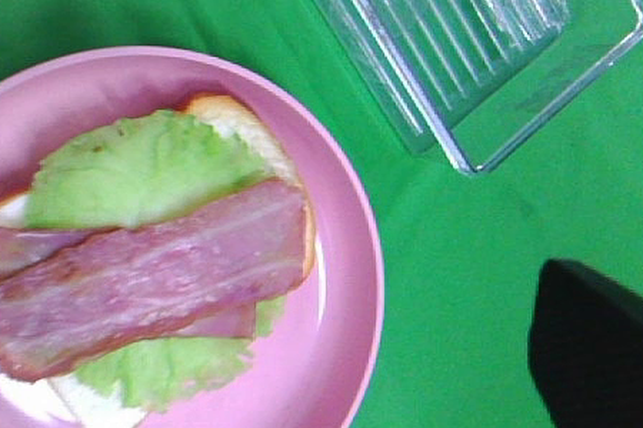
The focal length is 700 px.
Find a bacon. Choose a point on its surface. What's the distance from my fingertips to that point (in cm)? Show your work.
Where the fingertips would meet: pixel (249, 313), depth ~ 12.1 cm
Bacon: pixel (125, 287), depth ~ 27.8 cm
Forward = object depth - fingertip depth = 27.8 - 12.1 = 15.7 cm
Right of the fingertips ~ -4.9 cm
Down from the fingertips ~ 3.1 cm
Straight-line distance = sqrt(forward**2 + right**2 + down**2) = sqrt(15.7**2 + (-4.9)**2 + 3.1**2) = 16.7 cm
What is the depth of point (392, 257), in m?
0.35
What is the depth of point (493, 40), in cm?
36.9
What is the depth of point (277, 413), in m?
0.32
